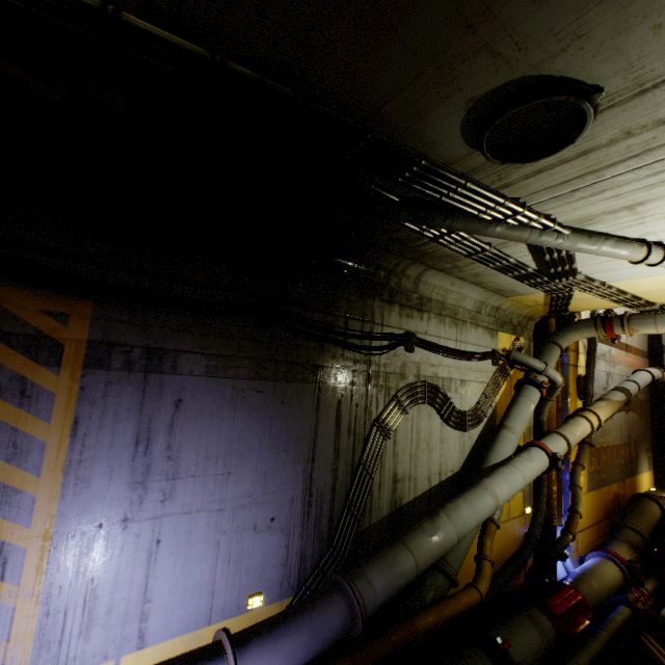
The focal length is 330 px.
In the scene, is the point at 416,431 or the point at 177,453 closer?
the point at 177,453

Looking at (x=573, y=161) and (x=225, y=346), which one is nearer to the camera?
(x=573, y=161)

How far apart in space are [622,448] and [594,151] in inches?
591

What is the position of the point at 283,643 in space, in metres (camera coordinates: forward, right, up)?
(3.28, -0.49, -3.07)

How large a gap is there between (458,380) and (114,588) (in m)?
6.40

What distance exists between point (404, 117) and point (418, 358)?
4.48m

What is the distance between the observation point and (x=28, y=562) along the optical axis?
311 cm

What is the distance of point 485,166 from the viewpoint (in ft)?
10.6

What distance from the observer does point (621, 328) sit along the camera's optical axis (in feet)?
25.9

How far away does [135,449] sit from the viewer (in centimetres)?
365

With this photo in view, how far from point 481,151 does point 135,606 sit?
5.70 meters

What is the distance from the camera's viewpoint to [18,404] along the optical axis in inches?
123

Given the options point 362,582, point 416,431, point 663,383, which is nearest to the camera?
point 362,582

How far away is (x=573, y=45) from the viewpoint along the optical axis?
80.8 inches

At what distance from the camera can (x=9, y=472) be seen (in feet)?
10.1

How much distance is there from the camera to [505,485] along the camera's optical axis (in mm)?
5777

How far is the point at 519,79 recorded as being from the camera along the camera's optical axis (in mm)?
2307

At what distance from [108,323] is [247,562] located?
3410mm

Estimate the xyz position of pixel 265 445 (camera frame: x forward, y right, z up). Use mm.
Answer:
(4523, -912, -1534)

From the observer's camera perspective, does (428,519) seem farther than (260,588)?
Yes

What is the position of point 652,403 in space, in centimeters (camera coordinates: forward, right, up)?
(1575, 1513, -337)

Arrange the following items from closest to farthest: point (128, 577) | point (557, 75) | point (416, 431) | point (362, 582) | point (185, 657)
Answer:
point (557, 75) → point (185, 657) → point (128, 577) → point (362, 582) → point (416, 431)

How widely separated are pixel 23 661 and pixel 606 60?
6.67 meters
